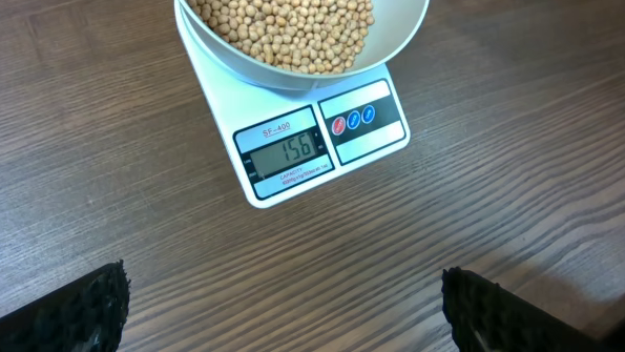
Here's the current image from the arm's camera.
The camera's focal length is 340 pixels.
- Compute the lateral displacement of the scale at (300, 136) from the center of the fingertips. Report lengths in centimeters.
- Right: 0.6 centimetres.
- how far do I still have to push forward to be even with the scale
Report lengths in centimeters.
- 17.9 centimetres.
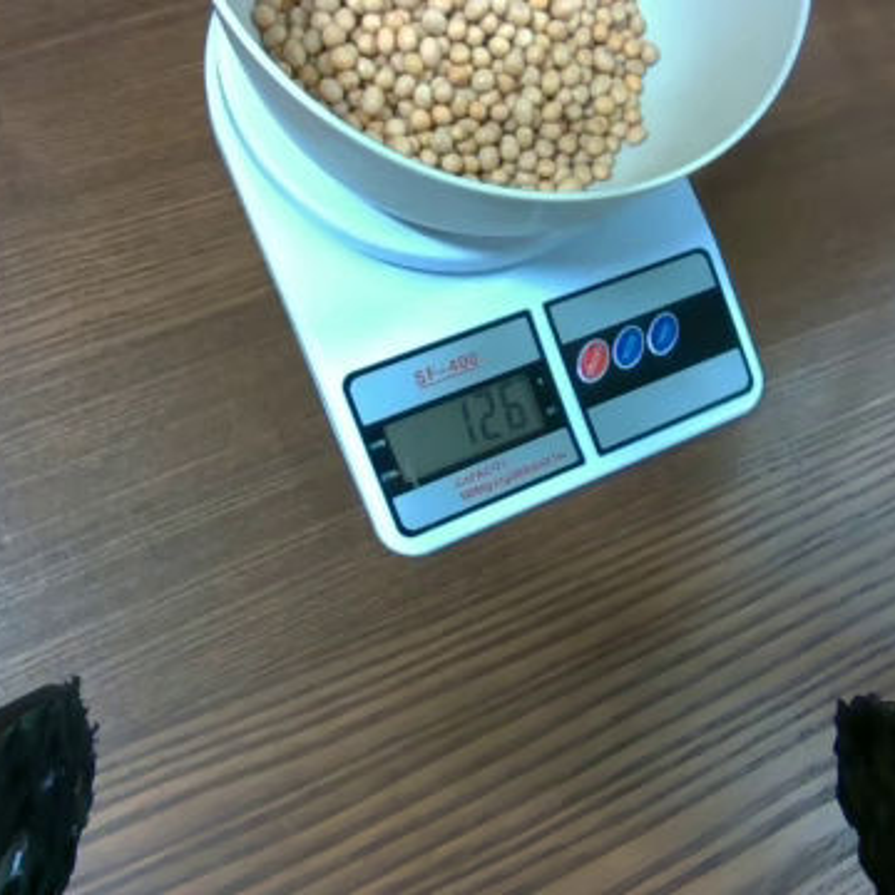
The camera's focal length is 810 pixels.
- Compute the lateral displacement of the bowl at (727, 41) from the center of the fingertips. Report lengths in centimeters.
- Right: 7.3 centimetres.
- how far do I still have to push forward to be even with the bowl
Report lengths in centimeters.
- 19.9 centimetres.
